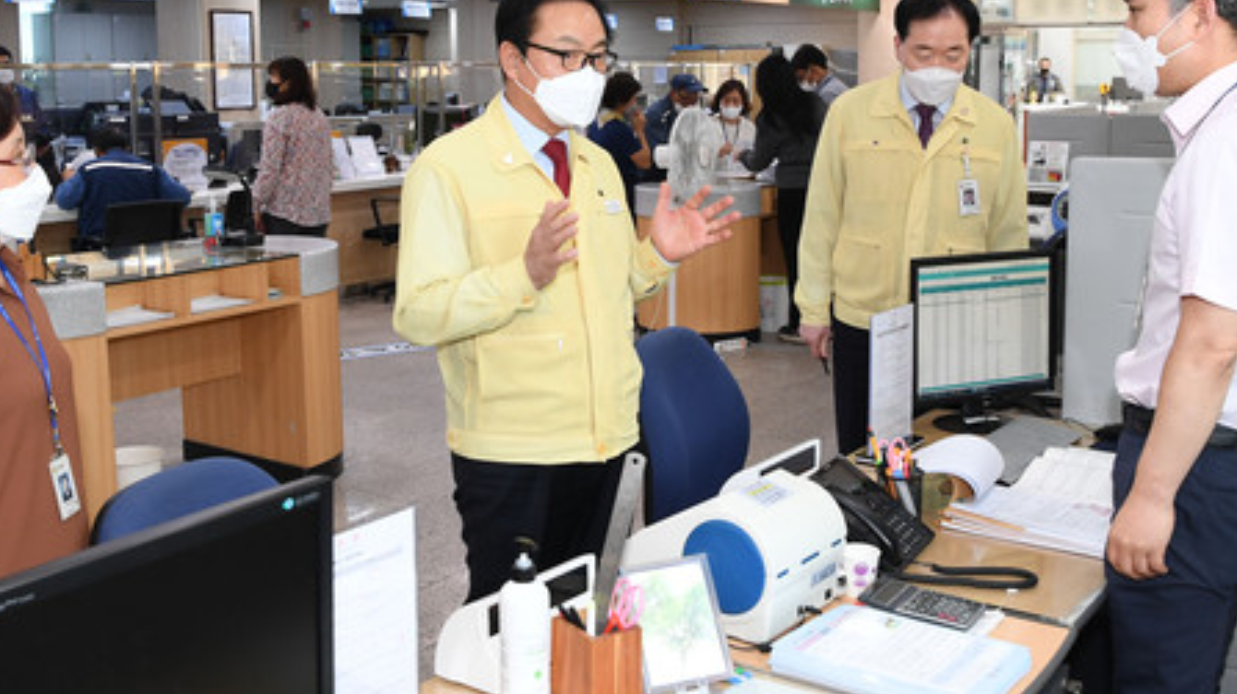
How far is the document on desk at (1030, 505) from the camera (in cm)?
265.4
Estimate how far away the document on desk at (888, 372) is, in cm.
297.9
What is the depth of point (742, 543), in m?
2.046
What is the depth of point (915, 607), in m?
2.160
